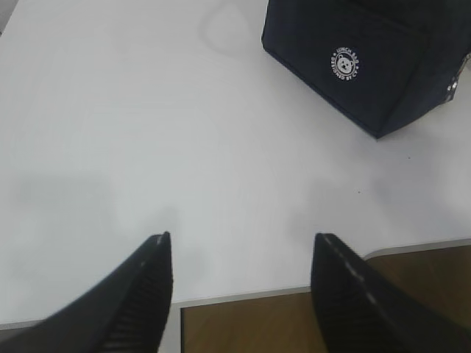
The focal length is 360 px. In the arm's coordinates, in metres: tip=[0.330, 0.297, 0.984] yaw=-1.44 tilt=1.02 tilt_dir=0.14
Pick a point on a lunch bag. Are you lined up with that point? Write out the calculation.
Lunch bag: pixel (368, 59)
Spot straight below the gripper: below the image
Gap right in the image ≈ 0.117 m
Gap up in the image ≈ 0.232 m
Image right, in the arm's axes = (cos(yaw), sin(yaw)) = (cos(-1.44), sin(-1.44)) = (0.130, -0.991)
Image up, in the arm's axes = (-sin(yaw), cos(yaw)) = (0.991, 0.130)
Move = gap right · image right + gap up · image up = 0.117 · (0.130, -0.991) + 0.232 · (0.991, 0.130) = (0.245, -0.086) m
Target = tip + move = (0.330, 0.297) + (0.245, -0.086) = (0.575, 0.211) m
Length of the move = √(0.245² + (-0.086)²) = 0.260 m
Lined up (within 0.02 m)? 0.260 ≥ 0.02, so no
